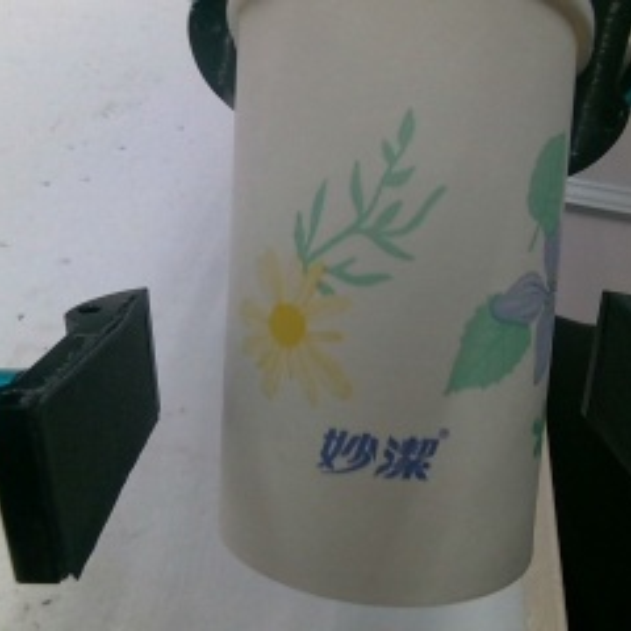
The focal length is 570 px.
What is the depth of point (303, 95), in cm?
8.4
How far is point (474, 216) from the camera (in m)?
0.082
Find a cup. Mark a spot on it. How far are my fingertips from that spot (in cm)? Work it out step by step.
Where the fingertips would meet: at (369, 353), depth: about 11.4 cm
Cup: at (382, 327), depth: about 8.2 cm
Ahead = object depth - fingertip depth = 8.2 - 11.4 = -3.2 cm
Right of the fingertips: about -0.1 cm
Down from the fingertips: about -0.6 cm
Straight-line distance = sqrt(ahead^2 + right^2 + down^2) = sqrt((-3.2)^2 + (-0.1)^2 + (-0.6)^2) = 3.3 cm
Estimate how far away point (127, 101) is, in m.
0.324
